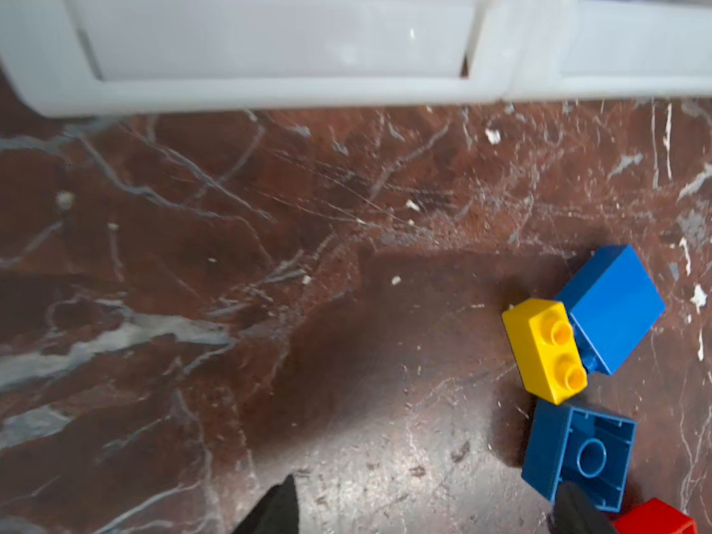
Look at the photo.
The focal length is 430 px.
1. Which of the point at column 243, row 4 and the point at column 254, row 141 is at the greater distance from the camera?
Probably the point at column 254, row 141.
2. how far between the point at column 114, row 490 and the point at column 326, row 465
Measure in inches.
~2.4 inches
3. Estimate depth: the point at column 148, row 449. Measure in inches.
Around 5.4 inches.
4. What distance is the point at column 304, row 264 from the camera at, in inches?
About 5.7 inches from the camera.
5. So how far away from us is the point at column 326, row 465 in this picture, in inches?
5.7 inches.
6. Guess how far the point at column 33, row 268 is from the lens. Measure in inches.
It's roughly 5.1 inches from the lens.
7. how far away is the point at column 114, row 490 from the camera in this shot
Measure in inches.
5.3 inches or so.
